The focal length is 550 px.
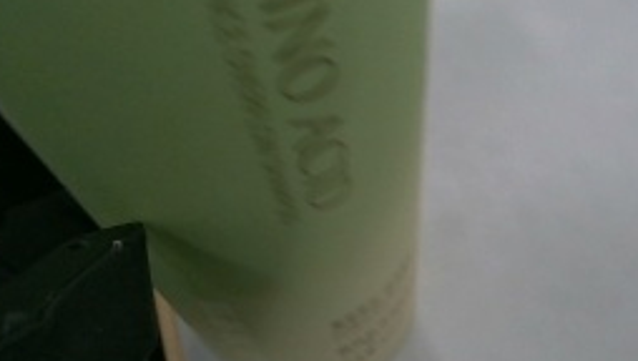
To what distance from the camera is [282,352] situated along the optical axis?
0.147 metres

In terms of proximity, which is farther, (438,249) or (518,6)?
(518,6)

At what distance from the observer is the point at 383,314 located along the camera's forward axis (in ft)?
0.496

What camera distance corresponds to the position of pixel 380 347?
167 mm

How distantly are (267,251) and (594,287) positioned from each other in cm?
14.1

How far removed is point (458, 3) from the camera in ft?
0.967

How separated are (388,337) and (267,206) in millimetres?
88

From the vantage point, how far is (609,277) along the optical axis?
0.192m

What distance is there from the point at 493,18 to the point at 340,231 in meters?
0.219

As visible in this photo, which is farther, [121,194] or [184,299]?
[184,299]

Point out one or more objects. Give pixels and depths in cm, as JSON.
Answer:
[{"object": "green bottle", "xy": [222, 96], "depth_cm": 7.7}]

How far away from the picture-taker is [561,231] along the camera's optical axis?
206 millimetres

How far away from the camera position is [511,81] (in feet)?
0.843

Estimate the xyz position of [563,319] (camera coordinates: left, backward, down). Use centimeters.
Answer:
(-8.7, -18.5, 5.0)

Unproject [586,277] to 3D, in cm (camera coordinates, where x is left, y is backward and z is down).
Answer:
(-10.0, -19.3, 3.6)

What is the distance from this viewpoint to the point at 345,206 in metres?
0.104

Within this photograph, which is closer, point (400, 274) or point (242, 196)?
point (242, 196)
